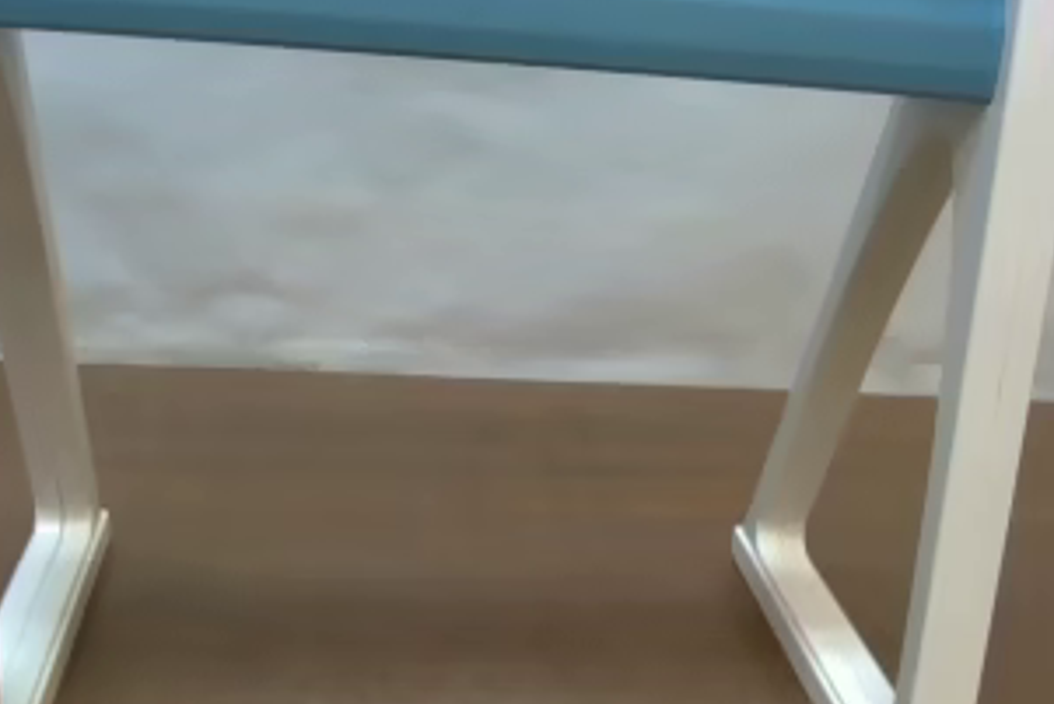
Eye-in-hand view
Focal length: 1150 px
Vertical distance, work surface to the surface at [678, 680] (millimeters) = 0
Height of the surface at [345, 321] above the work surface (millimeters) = 28
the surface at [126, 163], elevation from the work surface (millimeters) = 104
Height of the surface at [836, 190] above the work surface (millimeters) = 113
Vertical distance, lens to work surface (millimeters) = 254
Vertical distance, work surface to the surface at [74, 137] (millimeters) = 115
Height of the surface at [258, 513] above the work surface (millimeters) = 0
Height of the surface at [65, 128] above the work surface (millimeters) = 119
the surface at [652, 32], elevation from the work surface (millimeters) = 218
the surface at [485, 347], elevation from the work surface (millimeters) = 16
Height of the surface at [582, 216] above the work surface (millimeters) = 91
